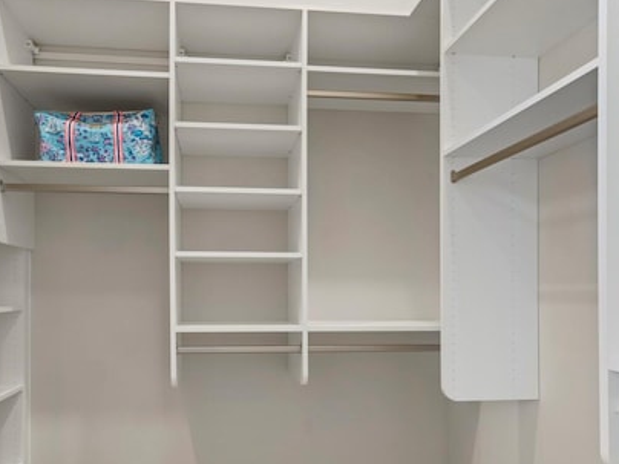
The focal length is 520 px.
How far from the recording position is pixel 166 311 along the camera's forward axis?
92.2 inches

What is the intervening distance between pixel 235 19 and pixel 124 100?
59cm

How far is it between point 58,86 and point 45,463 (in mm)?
1647

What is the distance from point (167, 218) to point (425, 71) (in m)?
1.32

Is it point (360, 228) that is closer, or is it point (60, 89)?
point (60, 89)

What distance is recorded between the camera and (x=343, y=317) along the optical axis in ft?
8.09

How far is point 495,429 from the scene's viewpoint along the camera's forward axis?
7.12 feet

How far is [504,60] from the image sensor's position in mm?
2012

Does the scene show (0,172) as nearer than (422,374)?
Yes

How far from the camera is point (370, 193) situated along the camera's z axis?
256 cm

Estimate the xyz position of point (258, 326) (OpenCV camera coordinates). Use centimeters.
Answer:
(-20, 37, 201)

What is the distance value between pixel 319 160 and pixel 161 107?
77cm

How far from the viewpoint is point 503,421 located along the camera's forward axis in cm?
213

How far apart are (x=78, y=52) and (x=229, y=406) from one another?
5.72 ft

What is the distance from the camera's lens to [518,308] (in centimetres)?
196

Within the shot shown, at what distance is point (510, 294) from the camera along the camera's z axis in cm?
196

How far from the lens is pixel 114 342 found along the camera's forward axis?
2.29 meters

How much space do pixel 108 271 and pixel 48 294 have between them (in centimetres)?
28

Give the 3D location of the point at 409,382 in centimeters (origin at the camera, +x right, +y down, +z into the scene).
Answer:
(48, 73, 255)

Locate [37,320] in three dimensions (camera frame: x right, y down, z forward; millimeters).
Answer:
(-1230, 401, 2224)
